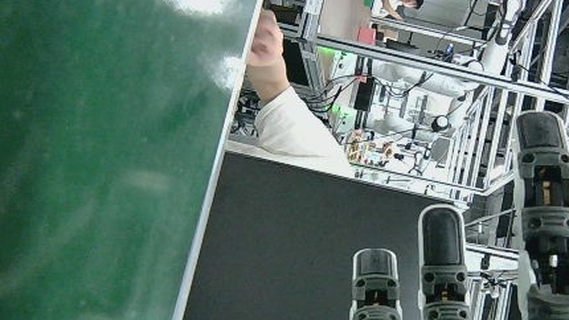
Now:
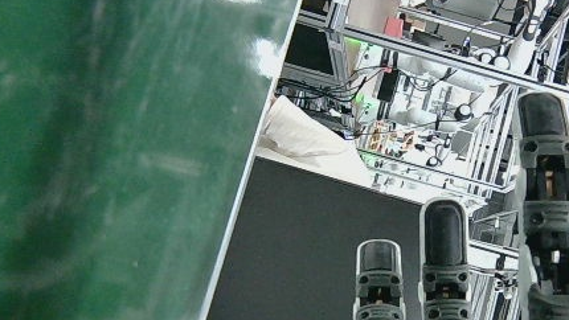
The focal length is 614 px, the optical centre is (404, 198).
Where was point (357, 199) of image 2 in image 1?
[338, 188]
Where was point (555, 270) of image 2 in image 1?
moved
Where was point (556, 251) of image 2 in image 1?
moved
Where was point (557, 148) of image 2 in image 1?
moved
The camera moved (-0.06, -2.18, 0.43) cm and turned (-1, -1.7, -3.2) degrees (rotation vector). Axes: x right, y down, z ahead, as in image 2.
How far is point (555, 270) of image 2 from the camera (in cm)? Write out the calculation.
Match in image 1: it moved, so can't triangulate
Estimated depth ≈ 17.2 cm
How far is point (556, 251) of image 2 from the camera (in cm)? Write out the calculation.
Match in image 1: it moved, so can't triangulate
Estimated depth ≈ 17.1 cm
